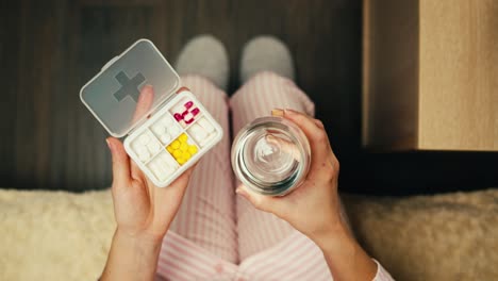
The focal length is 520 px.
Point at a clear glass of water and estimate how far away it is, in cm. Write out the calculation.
Location: (270, 155)
Endpoints: (236, 135), (304, 176)
Apparent span = sqrt((304 - 236)^2 + (176 - 135)^2) = 79 px
Actual span ≈ 6.6 cm
Distance = focal length * actual span / apparent span = 520 * 6.6 / 79 = 43.4 cm
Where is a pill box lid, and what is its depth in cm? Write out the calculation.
Location: (128, 86)
Endpoints: (96, 117), (165, 59)
Apparent span = sqrt((165 - 96)^2 + (117 - 59)^2) = 90 px
Actual span ≈ 9.0 cm
Distance = focal length * actual span / apparent span = 520 * 9.0 / 90 = 52.0 cm
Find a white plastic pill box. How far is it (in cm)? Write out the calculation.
Location: (151, 116)
Endpoints: (109, 62), (193, 163)
Apparent span = sqrt((193 - 109)^2 + (163 - 62)^2) = 131 px
Actual span ≈ 12.4 cm
Distance = focal length * actual span / apparent span = 520 * 12.4 / 131 = 49.2 cm
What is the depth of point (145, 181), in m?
0.490
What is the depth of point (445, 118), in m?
0.537
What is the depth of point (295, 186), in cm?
43.8
